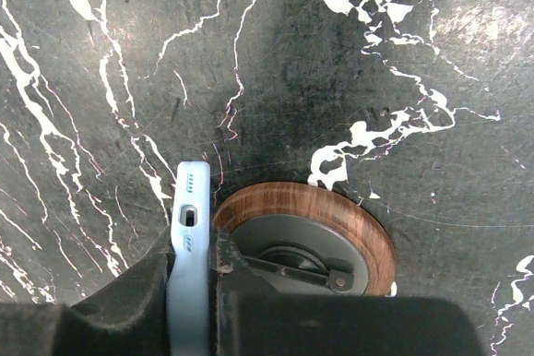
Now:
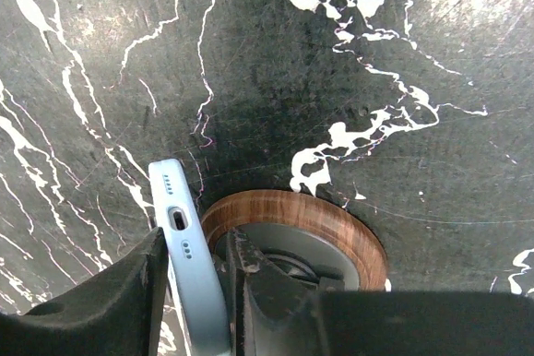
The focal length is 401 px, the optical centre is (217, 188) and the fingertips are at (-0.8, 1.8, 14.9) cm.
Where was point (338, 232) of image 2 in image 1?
[349, 224]
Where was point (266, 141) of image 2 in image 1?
[289, 137]
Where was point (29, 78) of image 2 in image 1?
[66, 65]
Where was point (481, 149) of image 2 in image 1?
[493, 153]
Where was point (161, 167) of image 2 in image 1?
[189, 167]
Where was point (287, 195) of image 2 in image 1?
[300, 187]
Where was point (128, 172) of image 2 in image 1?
[151, 162]
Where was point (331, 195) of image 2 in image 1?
[346, 193]
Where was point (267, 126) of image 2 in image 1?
[292, 122]
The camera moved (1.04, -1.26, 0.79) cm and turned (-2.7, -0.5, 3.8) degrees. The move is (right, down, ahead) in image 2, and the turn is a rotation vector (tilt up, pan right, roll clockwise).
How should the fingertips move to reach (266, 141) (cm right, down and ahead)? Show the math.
Same point in image 1: (289, 137)
Lens distortion: small
With the camera's turn undone = (289, 137) rotated by (2.7, 0.5, -3.8) degrees = (289, 113)
Disparity in y = 113 - 141 = -28 px
Pixels from centre = 113 - 188 = -75 px
Depth = (focal length · move down - pixels from centre · move ahead) / disparity = (401 · (-1.26) - (-75) · 0.79) / (-28) = (-505.26 - (-59.25)) / (-28) = -446.01 / (-28) = 15.9 cm
Right of the camera = (x - centre x) · depth / focal length = (266 - 217) · 15.9 / 401 = 1.9 cm
Down from the camera = (y - centre y) · depth / focal length = (141 - 188) · 15.9 / 401 = -1.9 cm
Offset = (right, down, depth) - fingertips = (1.9, -1.9, 15.9) - (-0.8, 1.8, 14.9) = (2.7, -3.7, 1.0) cm
Between the fingers? no
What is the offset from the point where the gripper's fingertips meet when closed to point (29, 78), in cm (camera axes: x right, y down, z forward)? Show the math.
Same point in image 1: (66, 65)
Lens distortion: small
With the camera's turn undone = (66, 65) rotated by (2.7, 0.5, -3.8) degrees = (59, 55)
Disparity in x = 59 - 29 = 30 px
Pixels from centre = 59 - 217 = -158 px
Depth = (focal length · move right - pixels from centre · move ahead) / disparity = (401 · 1.04 - (-158) · 0.79) / 30 = (417.04 - (-124.82)) / 30 = 541.86 / 30 = 18.1 cm
Right of the camera = (x - centre x) · depth / focal length = (29 - 217) · 18.1 / 401 = -8.5 cm
Down from the camera = (y - centre y) · depth / focal length = (78 - 188) · 18.1 / 401 = -5.0 cm
Offset = (right, down, depth) - fingertips = (-8.5, -5.0, 18.1) - (-0.8, 1.8, 14.9) = (-7.7, -6.8, 3.2) cm
Between the fingers? no
